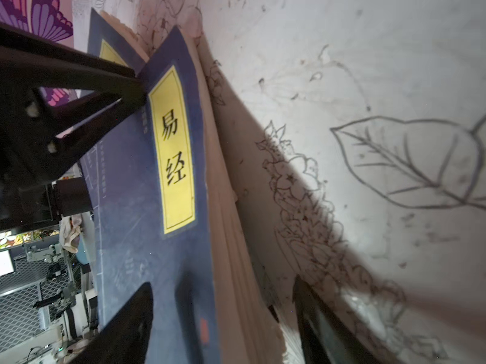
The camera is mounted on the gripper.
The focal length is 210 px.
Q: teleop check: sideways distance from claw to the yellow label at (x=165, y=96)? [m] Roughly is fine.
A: left: 0.03 m
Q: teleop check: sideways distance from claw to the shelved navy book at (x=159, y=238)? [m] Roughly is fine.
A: left: 0.04 m
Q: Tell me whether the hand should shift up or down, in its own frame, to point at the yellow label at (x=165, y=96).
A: up
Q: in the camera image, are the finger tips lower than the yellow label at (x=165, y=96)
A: yes
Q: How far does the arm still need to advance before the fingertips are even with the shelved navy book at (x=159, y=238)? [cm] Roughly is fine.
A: 3 cm
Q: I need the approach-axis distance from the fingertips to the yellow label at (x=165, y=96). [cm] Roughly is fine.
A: 7 cm
